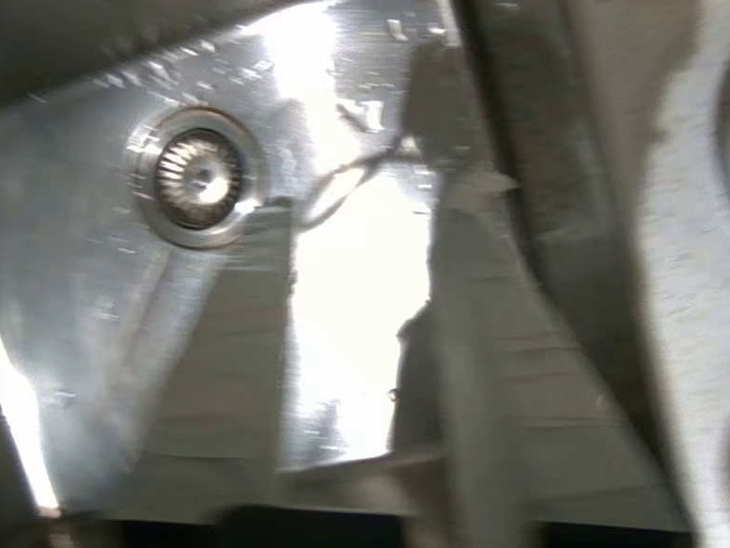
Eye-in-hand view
The depth of the point at (151, 138) is 491 mm.
The sink at (99, 292) sits 506 mm from the camera.
The camera depth at the point at (384, 278) is 489 mm.
Along the camera's viewing axis, the point at (194, 235) is 498 mm out.
The point at (414, 180) lies at roughly 479 mm from the camera.
